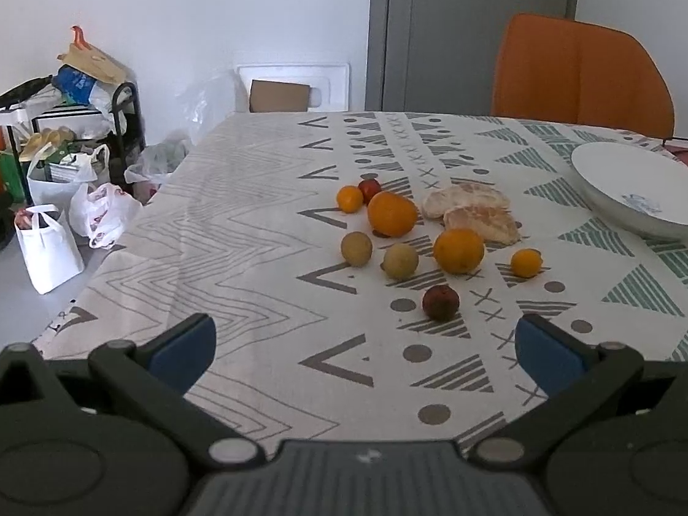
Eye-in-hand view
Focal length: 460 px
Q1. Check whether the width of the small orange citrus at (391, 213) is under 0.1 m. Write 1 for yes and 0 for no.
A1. 1

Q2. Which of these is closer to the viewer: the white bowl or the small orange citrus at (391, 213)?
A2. the small orange citrus

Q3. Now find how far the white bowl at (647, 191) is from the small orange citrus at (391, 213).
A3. ~0.344 m

